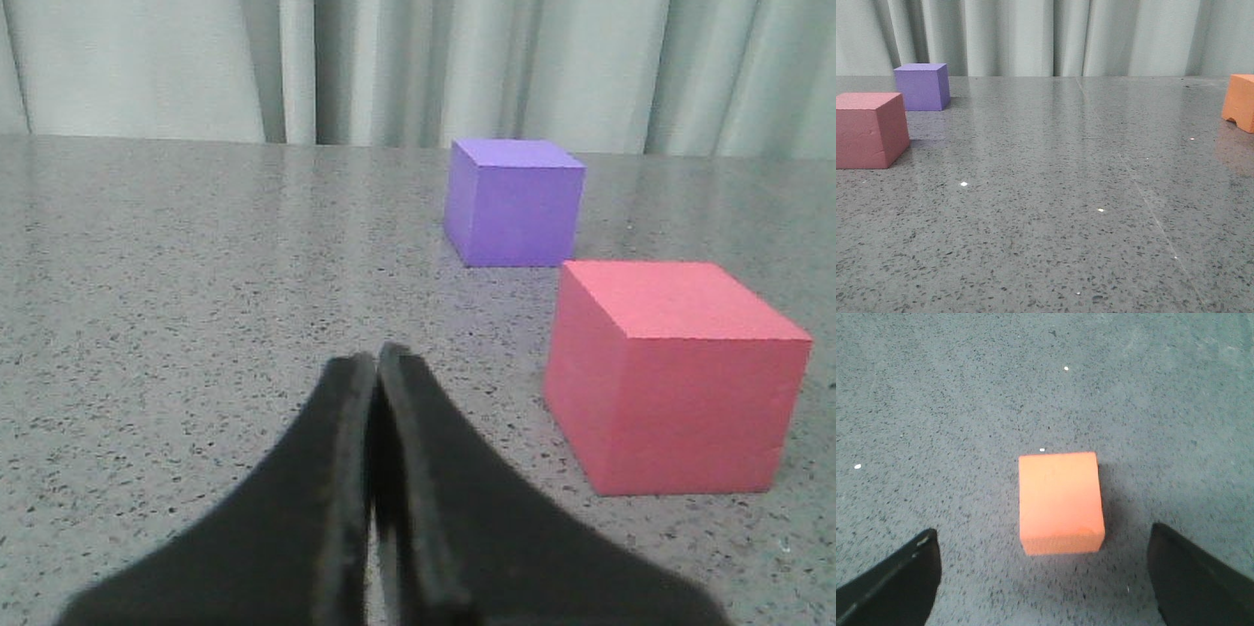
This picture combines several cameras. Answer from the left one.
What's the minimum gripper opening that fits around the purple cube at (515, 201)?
Just about 81 millimeters.
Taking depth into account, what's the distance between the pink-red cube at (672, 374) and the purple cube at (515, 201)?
185 millimeters or so.
